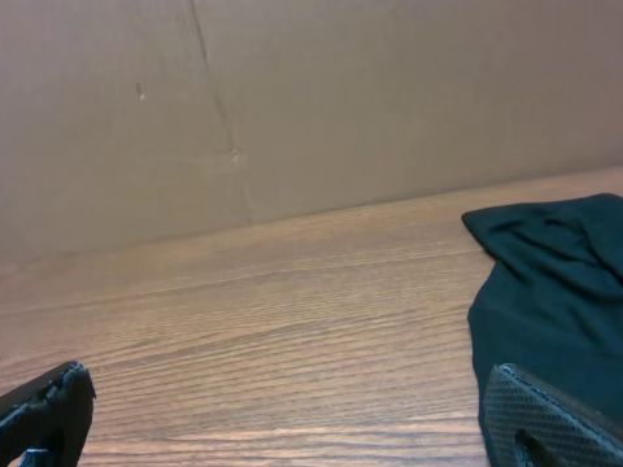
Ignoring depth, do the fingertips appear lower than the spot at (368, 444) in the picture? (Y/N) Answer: N
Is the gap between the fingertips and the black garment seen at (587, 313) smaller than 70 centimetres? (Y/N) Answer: Y
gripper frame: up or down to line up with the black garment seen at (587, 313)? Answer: down
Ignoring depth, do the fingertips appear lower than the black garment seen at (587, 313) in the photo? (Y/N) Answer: Y
